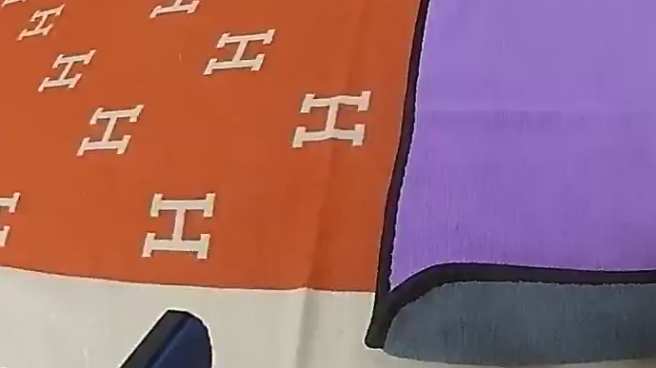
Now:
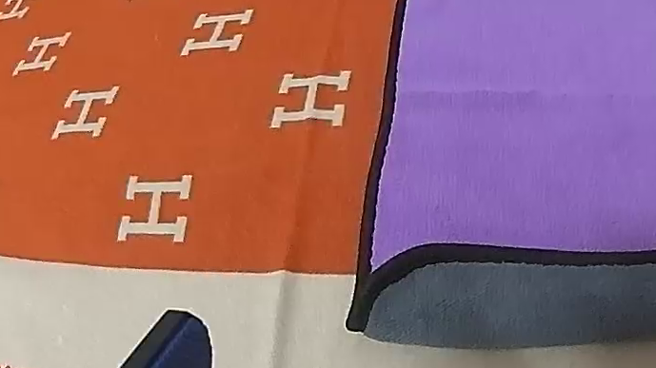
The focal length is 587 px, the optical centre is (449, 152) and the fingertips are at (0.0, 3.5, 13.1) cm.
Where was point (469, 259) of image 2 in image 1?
[488, 278]
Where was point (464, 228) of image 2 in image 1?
[482, 247]
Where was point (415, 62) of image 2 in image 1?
[435, 82]
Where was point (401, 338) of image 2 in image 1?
[420, 354]
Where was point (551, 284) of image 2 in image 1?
[568, 303]
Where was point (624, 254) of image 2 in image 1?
[640, 273]
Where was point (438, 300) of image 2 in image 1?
[456, 318]
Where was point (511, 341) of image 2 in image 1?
[528, 358]
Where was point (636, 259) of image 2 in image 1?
[652, 277]
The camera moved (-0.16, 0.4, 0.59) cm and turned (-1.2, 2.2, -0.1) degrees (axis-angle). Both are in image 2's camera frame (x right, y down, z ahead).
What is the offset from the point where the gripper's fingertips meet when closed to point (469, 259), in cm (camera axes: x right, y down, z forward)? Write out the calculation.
Same point in image 1: (488, 278)
Lens distortion: small
Corrected for the turn = (488, 278) rotated by (1.2, -2.2, 0.1) degrees = (465, 265)
Shift in y = 265 − 259 = 6 px, too small to triangulate
Depth ≈ 27.0 cm
Right of the camera = (x − centre x) × depth ÷ focal length = (469 − 449) × 27.0 ÷ 587 = 0.9 cm
Down from the camera = (y − centre y) × depth ÷ focal length = (259 − 152) × 27.0 ÷ 587 = 4.9 cm
From the fingertips = (right, down, depth) − fingertips = (0.9, 4.9, 27.0) − (0.0, 3.5, 13.1) = (0.9, 1.4, 13.9) cm
Between the fingers? no
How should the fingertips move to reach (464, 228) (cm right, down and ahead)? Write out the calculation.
Same point in image 1: (482, 247)
Lens distortion: small
Corrected for the turn = (482, 247) rotated by (1.2, -2.2, 0.1) degrees = (459, 234)
Shift in y = 234 − 228 = 6 px, too small to triangulate
Depth ≈ 30.0 cm
Right of the camera = (x − centre x) × depth ÷ focal length = (464 − 449) × 30.0 ÷ 587 = 0.8 cm
Down from the camera = (y − centre y) × depth ÷ focal length = (228 − 152) × 30.0 ÷ 587 = 3.9 cm
From the fingertips = (right, down, depth) − fingertips = (0.8, 3.9, 30.0) − (0.0, 3.5, 13.1) = (0.8, 0.4, 16.9) cm
Between the fingers? no
